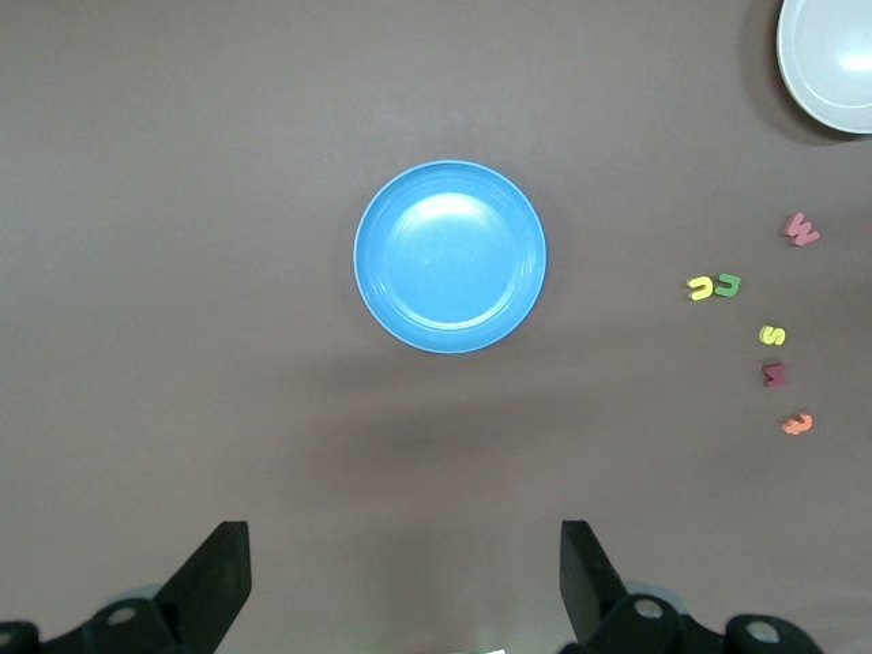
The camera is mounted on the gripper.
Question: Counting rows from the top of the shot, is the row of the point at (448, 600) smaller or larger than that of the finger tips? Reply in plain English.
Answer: The row number is larger for the point at (448, 600).

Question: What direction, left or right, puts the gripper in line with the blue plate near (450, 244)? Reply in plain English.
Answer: I'd say right.

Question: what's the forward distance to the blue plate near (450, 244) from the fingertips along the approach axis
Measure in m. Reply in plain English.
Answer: 0.406 m forward.

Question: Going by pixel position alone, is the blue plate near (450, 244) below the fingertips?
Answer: No.

